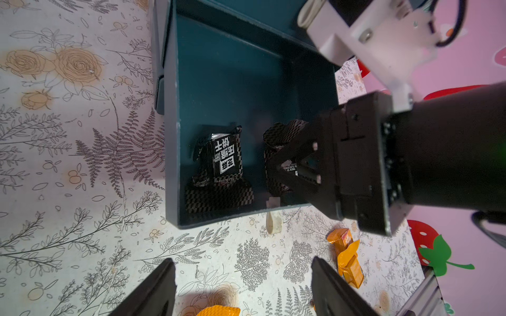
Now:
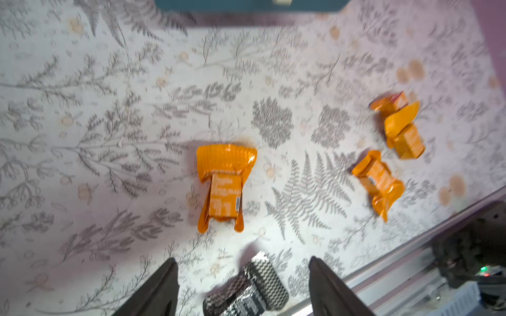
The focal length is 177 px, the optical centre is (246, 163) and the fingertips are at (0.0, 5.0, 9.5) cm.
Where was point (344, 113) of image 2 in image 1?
[308, 246]
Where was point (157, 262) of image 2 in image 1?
out of view
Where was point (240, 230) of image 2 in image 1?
out of view
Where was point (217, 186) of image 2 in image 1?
out of view
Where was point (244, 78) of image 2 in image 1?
[232, 221]
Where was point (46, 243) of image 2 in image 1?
out of view
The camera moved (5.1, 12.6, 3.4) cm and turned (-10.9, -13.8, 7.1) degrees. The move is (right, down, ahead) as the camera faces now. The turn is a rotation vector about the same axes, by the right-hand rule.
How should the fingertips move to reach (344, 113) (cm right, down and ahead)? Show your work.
Same point in image 1: (308, 246)
Lens distortion: small, but non-square pixels can throw off triangulation
Estimated depth: about 25.5 cm
Right of the camera: about 14.1 cm
Down from the camera: about -6.8 cm
Offset = (right, down, depth) - fingertips = (14.1, -6.8, 25.5) - (0.0, 5.0, 9.5) = (14.1, -11.8, 16.0) cm
Between the fingers? no
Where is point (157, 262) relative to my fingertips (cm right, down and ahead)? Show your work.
Same point in image 1: out of view, so can't triangulate
Estimated depth: about 17.6 cm
Right of the camera: about -8.9 cm
Down from the camera: about 9.2 cm
Offset = (right, down, depth) - fingertips = (-8.9, 9.2, 17.6) - (0.0, 5.0, 9.5) = (-8.9, 4.2, 8.1) cm
Between the fingers? no
